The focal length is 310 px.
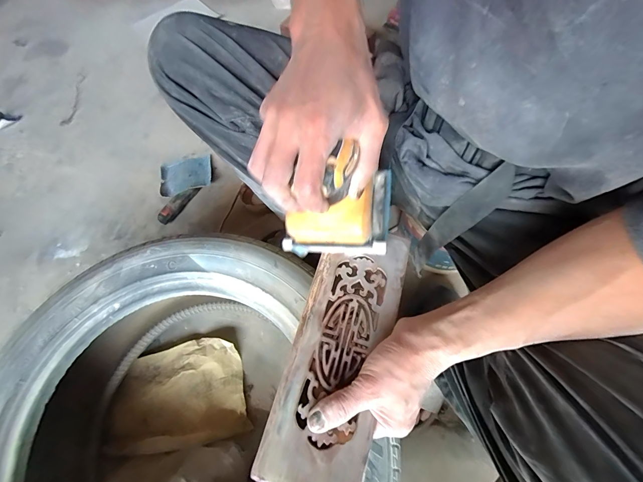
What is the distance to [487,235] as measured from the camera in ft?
1.15

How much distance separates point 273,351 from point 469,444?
390 millimetres

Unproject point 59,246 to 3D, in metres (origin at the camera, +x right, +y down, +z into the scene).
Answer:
(-0.637, 0.013, 0.765)

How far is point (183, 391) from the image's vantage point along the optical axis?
60.9 cm

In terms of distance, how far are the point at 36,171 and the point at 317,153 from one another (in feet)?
3.41

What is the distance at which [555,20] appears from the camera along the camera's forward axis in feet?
0.60

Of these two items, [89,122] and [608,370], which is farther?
[89,122]

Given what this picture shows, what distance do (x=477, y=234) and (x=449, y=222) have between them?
0.108 feet

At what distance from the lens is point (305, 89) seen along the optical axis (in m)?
0.23

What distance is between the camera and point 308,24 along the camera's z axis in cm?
24.5

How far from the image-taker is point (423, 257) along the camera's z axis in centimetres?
43.1

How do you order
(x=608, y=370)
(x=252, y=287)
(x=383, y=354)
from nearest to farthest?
(x=608, y=370), (x=383, y=354), (x=252, y=287)

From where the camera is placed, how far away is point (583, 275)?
0.22 metres

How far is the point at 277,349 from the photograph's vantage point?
2.130 ft

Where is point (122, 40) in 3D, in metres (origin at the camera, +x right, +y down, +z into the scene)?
(-0.711, -0.716, 1.123)

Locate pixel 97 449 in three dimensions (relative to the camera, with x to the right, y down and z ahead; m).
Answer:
(-0.401, 0.374, 0.564)

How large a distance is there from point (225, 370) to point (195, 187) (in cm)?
45.2

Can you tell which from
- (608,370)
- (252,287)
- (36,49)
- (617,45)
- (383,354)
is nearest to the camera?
(617,45)

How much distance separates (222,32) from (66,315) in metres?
0.46

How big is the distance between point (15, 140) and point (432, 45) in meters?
1.21

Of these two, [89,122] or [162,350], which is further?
[89,122]

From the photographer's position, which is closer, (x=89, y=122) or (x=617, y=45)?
(x=617, y=45)

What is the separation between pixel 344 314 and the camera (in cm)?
32.5
